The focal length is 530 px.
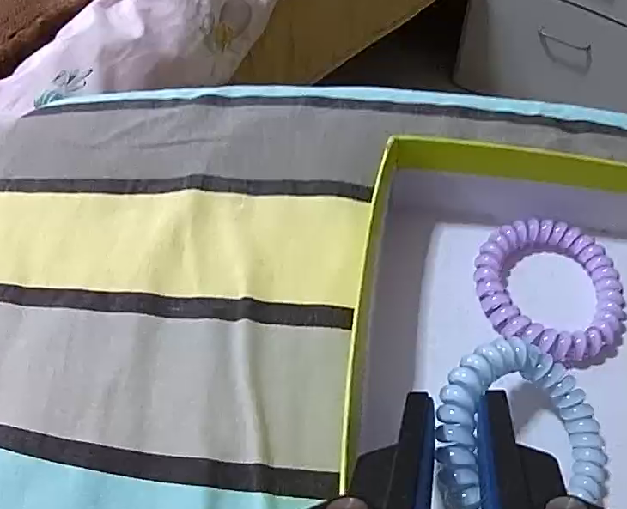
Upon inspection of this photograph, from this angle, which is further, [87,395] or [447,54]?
[447,54]

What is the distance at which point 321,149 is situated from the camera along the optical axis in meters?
0.204

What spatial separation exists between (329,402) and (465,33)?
0.937 metres

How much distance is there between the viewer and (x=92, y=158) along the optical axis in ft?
0.697

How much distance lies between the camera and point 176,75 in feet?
1.345

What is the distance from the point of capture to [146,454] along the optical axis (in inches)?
5.48

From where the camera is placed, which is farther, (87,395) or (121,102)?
(121,102)

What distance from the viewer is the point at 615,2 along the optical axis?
688 millimetres

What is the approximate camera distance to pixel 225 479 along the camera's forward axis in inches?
5.26

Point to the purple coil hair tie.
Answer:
(550, 291)

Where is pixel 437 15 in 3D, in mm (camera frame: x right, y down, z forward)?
(244, -522, 1040)

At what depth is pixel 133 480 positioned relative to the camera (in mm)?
135

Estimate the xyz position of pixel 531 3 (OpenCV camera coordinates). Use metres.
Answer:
(0.353, -0.444, 0.787)

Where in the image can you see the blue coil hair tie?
[529,409]

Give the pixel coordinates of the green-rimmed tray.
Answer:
(364, 331)

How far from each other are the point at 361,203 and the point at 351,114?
1.97 inches

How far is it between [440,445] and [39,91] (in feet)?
1.224

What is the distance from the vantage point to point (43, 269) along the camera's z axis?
180mm

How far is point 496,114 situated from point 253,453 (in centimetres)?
16.8

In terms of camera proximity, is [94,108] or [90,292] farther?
[94,108]
